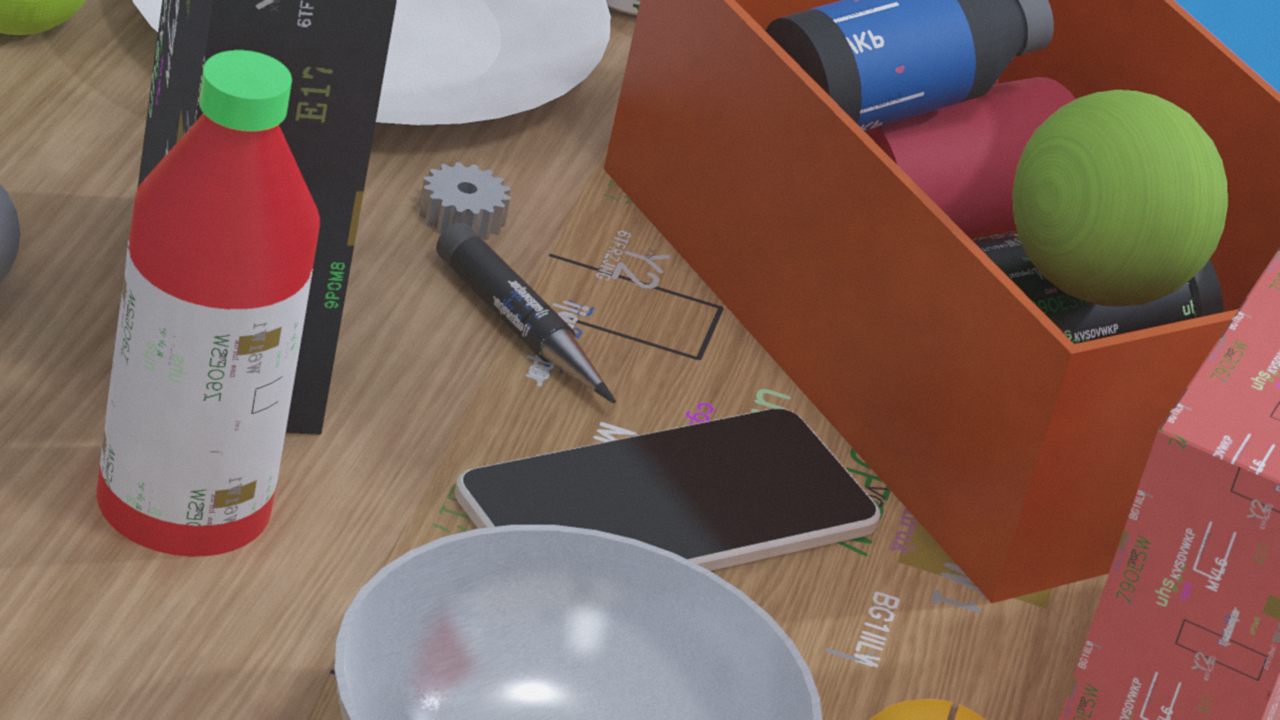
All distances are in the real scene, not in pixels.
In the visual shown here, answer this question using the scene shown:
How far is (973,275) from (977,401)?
0.160ft

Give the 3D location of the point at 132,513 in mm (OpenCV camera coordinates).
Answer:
(-184, 56, 1332)

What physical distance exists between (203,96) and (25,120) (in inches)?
12.22

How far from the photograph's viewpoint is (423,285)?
1.502 m

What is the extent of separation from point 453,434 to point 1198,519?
0.364 m

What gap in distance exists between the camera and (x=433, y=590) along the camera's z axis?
1.285 m

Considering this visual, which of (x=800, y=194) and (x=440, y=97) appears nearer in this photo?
(x=800, y=194)

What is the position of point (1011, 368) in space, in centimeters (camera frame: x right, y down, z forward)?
(13.8, 0.3, 136.7)

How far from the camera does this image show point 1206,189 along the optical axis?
138.9 cm

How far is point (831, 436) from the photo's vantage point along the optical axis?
1.470m

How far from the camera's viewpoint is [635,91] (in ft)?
5.122

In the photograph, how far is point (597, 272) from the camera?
5.024 feet

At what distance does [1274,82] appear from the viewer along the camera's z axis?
5.770 ft

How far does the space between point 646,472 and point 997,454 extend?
5.34 inches

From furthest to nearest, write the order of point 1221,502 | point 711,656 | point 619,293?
point 619,293 → point 711,656 → point 1221,502

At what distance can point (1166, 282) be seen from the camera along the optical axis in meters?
1.399

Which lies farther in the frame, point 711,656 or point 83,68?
point 83,68

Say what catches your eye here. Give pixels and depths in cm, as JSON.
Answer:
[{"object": "bottle", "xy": [910, 51], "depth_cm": 150.0}, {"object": "gear", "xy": [464, 199], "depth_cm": 153.2}]
